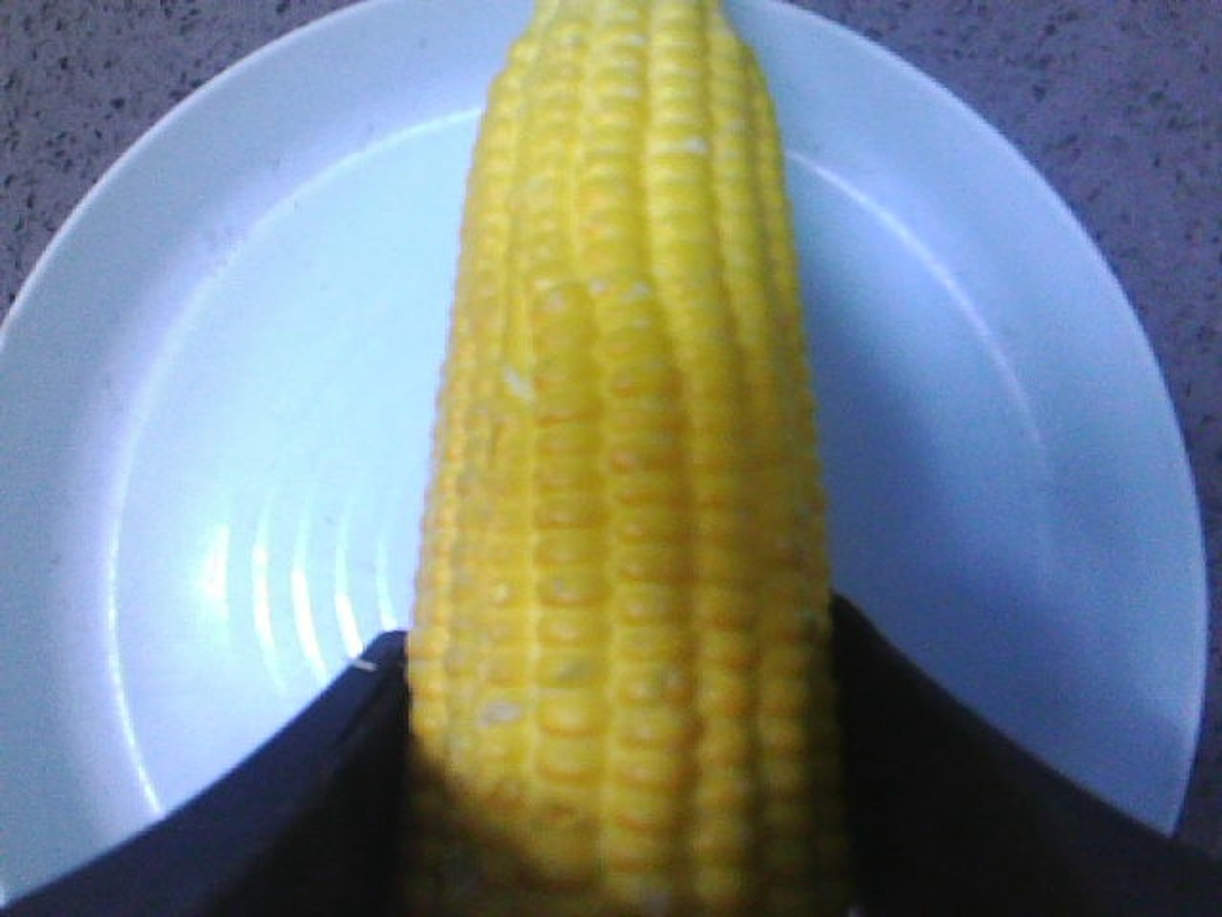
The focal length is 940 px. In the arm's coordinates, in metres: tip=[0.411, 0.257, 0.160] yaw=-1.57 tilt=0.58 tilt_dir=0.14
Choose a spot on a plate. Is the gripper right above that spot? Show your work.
Plate: pixel (222, 342)
Where the gripper would land: (629, 694)
Offset right in the picture ≈ -0.070 m
Offset up in the picture ≈ 0.057 m
Picture right, in the arm's axes = (cos(yaw), sin(yaw)) = (cos(-1.57), sin(-1.57)) = (0.001, -1.000)
Picture up, in the arm's axes = (-sin(yaw), cos(yaw)) = (1.000, 0.001)
Move = offset right × picture right + offset up × picture up = -0.070 × (0.001, -1.000) + 0.057 × (1.000, 0.001) = (0.057, 0.070) m
Target = tip + move = (0.411, 0.257) + (0.057, 0.070) = (0.468, 0.327) m
Distance to move = √(0.057² + 0.070²) = 0.090 m
Lined up (within 0.02 m)? 0.090 ≥ 0.02, so no
